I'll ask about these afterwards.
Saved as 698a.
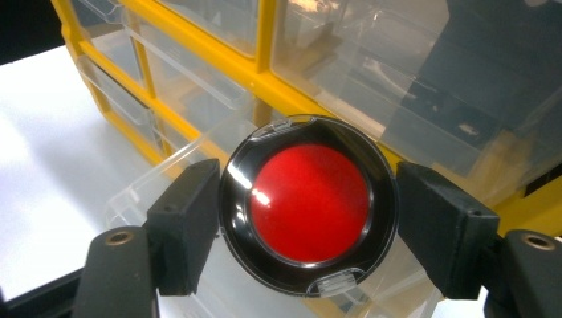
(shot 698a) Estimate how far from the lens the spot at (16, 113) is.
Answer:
37.3 cm.
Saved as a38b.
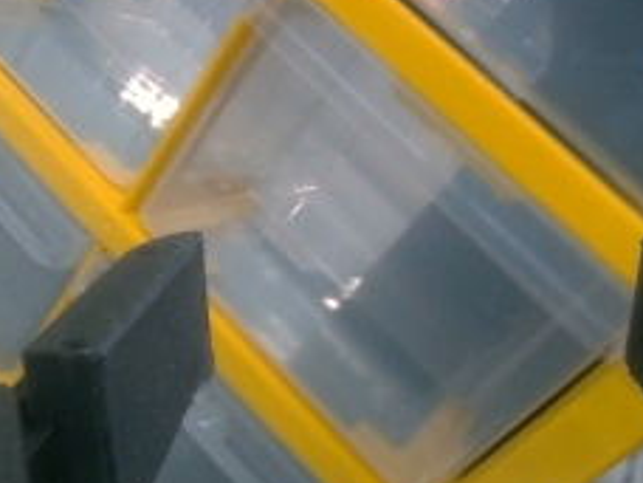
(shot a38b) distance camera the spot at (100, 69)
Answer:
The depth is 18.6 cm.
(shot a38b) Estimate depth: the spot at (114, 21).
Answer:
Roughly 18.1 cm.
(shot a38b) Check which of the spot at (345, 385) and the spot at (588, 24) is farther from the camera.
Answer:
the spot at (345, 385)
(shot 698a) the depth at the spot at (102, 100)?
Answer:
Estimated at 35.2 cm.
